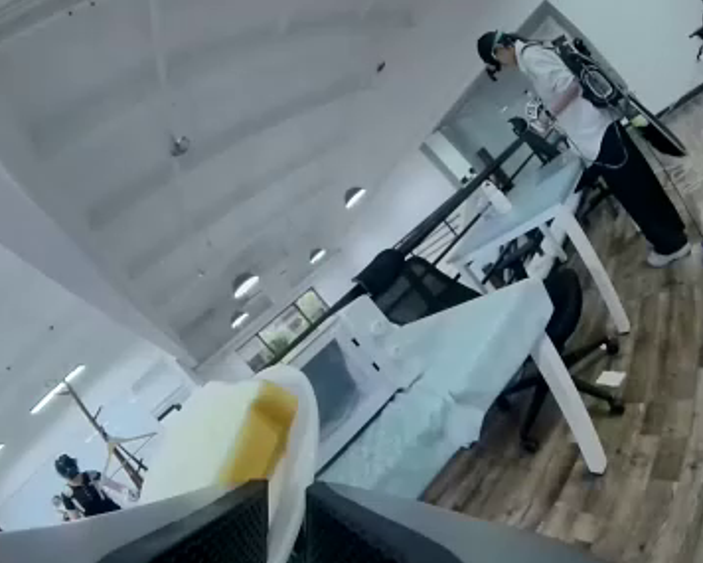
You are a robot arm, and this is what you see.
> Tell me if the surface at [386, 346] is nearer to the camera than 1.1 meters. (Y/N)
Y.
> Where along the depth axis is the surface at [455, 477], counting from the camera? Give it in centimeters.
Approximately 128.2 centimeters.
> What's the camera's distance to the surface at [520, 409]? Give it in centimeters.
138.4 centimeters, roughly.
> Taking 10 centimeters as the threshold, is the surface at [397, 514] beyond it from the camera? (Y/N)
N.
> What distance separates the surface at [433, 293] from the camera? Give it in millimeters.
It's roughly 1647 millimeters from the lens.
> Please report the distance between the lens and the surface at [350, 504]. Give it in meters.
About 0.077 meters from the camera.
